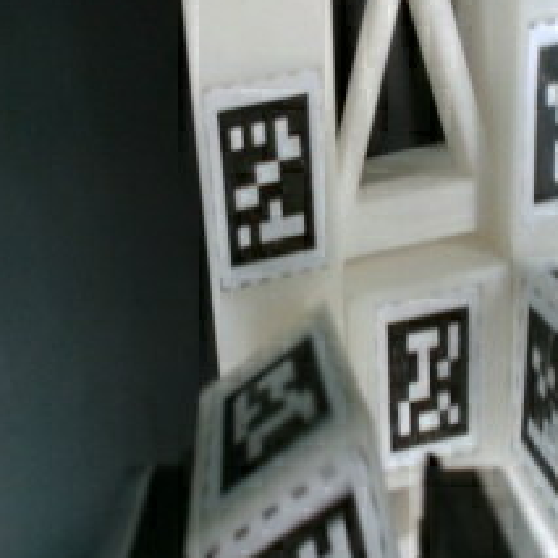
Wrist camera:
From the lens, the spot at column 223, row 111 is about 0.090m away.
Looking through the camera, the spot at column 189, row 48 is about 0.088m away.
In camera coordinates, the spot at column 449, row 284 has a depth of 0.100m.
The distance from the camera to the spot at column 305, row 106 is 0.091m.
